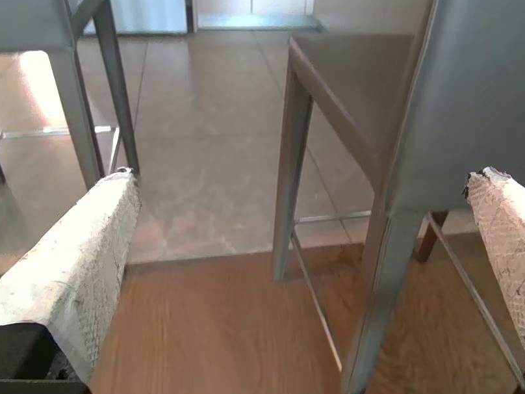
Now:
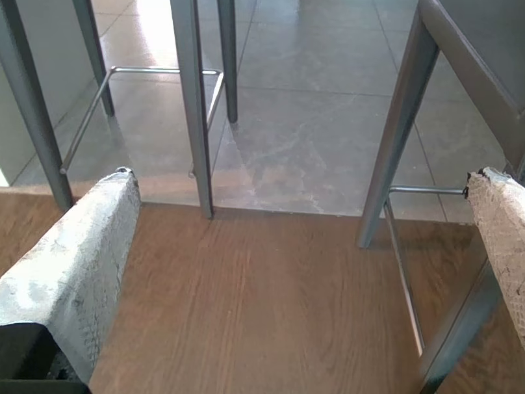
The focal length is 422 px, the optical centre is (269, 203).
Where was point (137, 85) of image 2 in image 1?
[28, 149]
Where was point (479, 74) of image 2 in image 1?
[343, 119]
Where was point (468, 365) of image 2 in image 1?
[388, 373]
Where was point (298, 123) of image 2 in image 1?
[201, 168]
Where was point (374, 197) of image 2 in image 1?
[281, 231]
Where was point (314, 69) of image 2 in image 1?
[210, 115]
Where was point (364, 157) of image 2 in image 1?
[268, 193]
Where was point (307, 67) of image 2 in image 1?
[203, 113]
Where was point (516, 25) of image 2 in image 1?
[369, 72]
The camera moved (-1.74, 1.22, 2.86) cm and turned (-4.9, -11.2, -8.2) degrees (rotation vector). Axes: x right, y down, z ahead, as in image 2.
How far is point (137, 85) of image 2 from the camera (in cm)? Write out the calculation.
Same point in image 1: (28, 149)
Lens distortion: small
Without the rotation = (28, 149) rotated by (4.9, 11.2, 8.2) degrees = (136, 92)
Disparity in y = 92 − 85 = 7 px, too small to triangulate
Depth by eye ≈ 141.7 cm
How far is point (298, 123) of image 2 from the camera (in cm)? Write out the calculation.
Same point in image 1: (201, 168)
Lens distortion: small
Without the rotation = (201, 168) rotated by (4.9, 11.2, 8.2) degrees = (292, 128)
Disparity in x = 292 − 298 = -6 px, too small to triangulate
Depth by eye ≈ 129.7 cm
